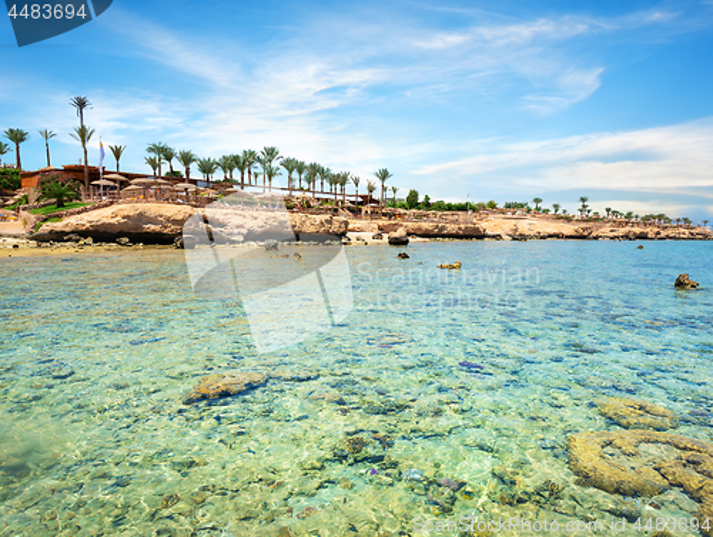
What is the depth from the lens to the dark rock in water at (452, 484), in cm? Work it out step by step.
Edges: (439, 480), (464, 486)
Physical size across the view ~ 24.1 cm
Size in the image = sqrt((464 - 439)**2 + (486 - 480)**2) = 26 px
Focal length ~ 360 px
Depth = focal length * physical size / size in the image = 360 * 24.1 / 26 = 333.7 cm
